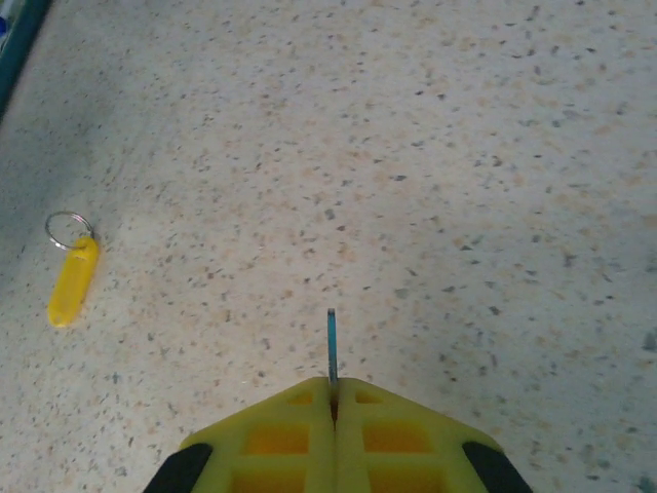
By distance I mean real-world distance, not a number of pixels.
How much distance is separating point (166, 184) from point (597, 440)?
0.193 meters

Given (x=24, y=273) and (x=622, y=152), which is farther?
(x=24, y=273)

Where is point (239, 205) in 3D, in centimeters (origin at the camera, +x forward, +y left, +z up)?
(16.9, 3.8, 1.9)

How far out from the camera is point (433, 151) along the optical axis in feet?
0.434

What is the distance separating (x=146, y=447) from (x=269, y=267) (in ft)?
0.289

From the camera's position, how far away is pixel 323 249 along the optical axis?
143 mm

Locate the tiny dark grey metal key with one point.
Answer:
(331, 344)

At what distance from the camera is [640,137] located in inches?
4.11

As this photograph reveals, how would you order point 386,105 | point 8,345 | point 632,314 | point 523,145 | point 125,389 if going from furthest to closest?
1. point 8,345
2. point 125,389
3. point 386,105
4. point 523,145
5. point 632,314

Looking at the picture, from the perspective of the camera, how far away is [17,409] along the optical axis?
20.9 centimetres

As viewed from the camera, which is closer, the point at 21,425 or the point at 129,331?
the point at 129,331

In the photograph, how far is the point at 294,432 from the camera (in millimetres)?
72

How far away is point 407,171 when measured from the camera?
0.444 ft

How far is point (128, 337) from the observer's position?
18.2 cm

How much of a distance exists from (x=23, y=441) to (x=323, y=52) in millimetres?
236

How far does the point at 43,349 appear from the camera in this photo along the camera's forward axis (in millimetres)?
212

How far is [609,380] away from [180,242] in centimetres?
16.3

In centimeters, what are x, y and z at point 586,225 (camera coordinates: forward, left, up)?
(10.5, -6.8, 0.7)
